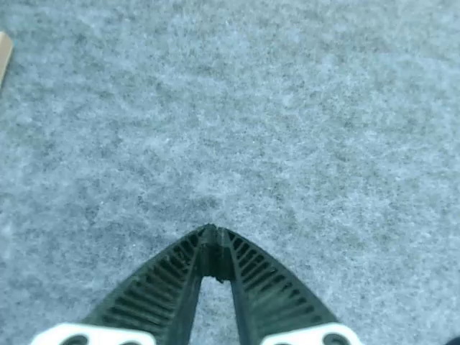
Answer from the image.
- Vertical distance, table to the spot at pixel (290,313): 2 inches
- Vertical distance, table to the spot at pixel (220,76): 0 inches
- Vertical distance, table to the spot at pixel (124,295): 2 inches
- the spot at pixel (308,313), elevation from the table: 2 inches
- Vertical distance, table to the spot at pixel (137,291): 2 inches
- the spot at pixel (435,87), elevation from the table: 0 inches
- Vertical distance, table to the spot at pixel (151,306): 2 inches
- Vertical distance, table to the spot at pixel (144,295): 2 inches
